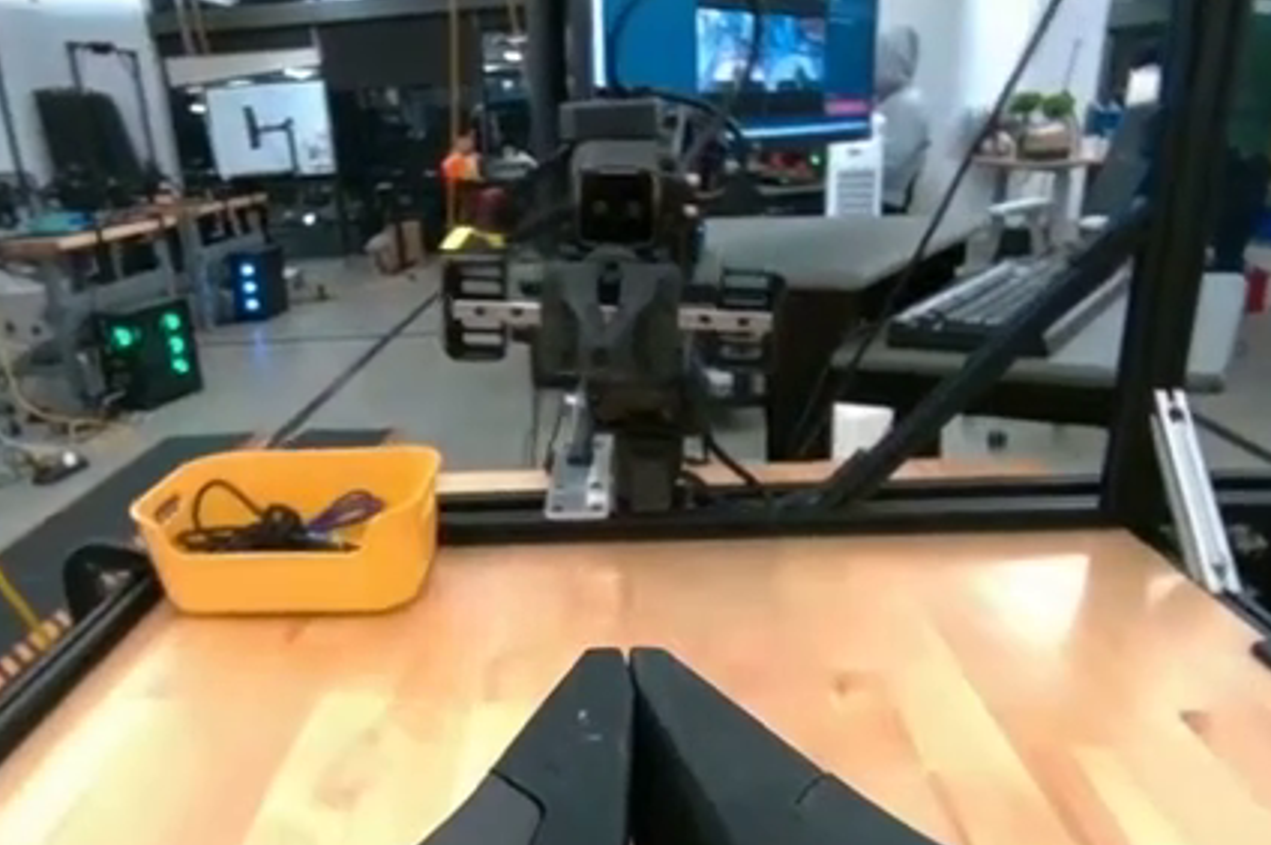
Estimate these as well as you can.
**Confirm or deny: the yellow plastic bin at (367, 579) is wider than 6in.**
yes

